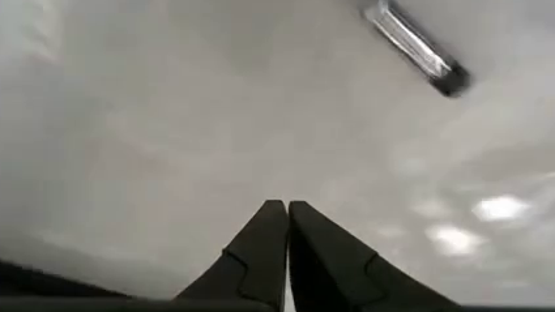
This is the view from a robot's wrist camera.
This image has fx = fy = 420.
Depth to the spot at (x=338, y=180), please.
Around 16.7 cm
Give me the depth of the spot at (x=133, y=47).
Around 12.4 cm
how far past the spot at (x=333, y=243) is the spot at (x=165, y=282), depth-wise
Around 11.1 cm
What is the distance between the camera and the spot at (x=48, y=179)?
Around 14.9 cm
How far off is the spot at (x=312, y=167) from whoever took this picture?
Around 16.1 cm
What is the depth value of the spot at (x=231, y=73)?
Around 13.4 cm
